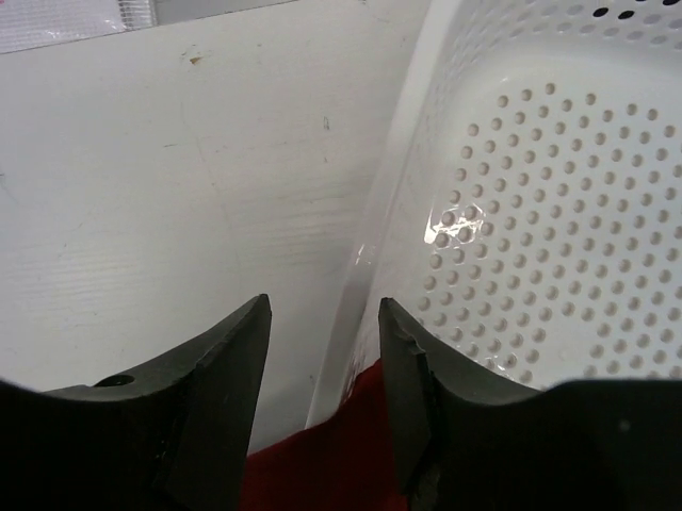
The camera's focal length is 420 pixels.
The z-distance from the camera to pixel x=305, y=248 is 23.1 cm.
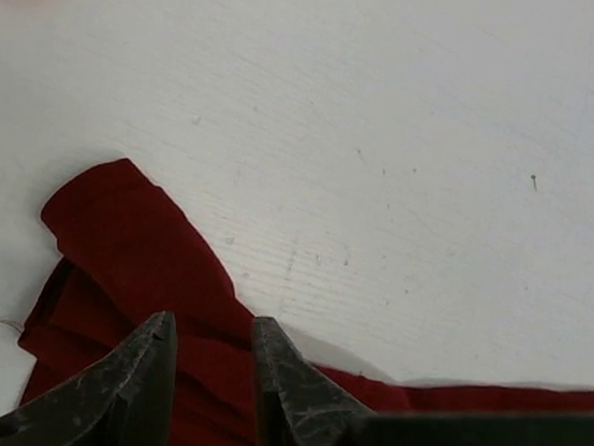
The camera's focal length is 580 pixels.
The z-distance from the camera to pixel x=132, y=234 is 24.7 cm.
